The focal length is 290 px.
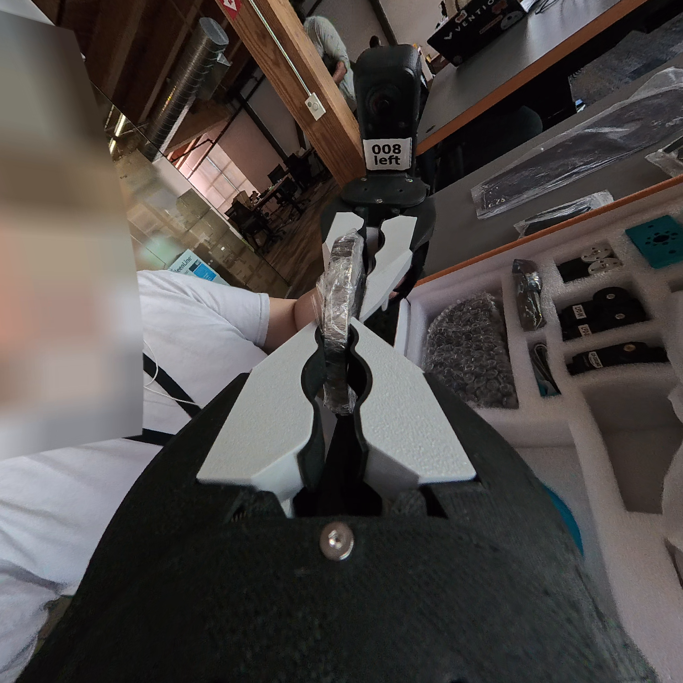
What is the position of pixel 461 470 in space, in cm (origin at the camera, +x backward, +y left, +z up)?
(-6.6, -2.7, -2.9)

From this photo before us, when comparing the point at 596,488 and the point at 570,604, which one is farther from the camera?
the point at 596,488

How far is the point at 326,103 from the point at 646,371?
2.339 metres

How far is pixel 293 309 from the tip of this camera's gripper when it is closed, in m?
0.390

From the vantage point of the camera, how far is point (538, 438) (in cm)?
21.3

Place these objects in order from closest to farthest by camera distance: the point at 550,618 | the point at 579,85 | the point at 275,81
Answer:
the point at 550,618 < the point at 275,81 < the point at 579,85

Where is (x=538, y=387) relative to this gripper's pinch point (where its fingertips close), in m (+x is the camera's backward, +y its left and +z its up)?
(-0.066, -0.152, -0.048)

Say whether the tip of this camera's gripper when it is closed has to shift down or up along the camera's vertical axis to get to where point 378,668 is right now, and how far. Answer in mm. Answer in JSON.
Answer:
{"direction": "down", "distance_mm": 56}

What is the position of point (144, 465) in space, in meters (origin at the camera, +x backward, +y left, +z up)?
(-0.339, 0.233, -0.147)

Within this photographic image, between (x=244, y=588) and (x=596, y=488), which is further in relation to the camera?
(x=596, y=488)

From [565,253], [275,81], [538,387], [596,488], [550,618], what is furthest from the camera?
[275,81]

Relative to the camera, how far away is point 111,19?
3.315 m

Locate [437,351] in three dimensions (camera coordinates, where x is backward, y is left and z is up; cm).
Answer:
(-29.1, -9.7, -1.1)

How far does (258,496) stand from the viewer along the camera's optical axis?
0.197 feet

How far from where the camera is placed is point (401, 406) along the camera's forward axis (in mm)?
82

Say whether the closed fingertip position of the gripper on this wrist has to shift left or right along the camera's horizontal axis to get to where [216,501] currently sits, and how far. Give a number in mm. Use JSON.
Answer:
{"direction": "left", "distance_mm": 24}

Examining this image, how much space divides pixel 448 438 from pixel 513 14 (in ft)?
5.863

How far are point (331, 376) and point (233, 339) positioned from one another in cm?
37.5

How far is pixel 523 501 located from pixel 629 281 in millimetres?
255

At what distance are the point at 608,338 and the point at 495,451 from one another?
0.656ft

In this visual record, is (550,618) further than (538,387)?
No

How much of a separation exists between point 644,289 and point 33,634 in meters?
0.558

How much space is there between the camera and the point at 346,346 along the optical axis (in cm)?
12.0

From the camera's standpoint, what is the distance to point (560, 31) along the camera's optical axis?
0.749m

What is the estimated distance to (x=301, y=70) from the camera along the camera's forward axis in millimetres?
1794

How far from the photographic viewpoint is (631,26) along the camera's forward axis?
26.24 inches

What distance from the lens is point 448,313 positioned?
1.043ft
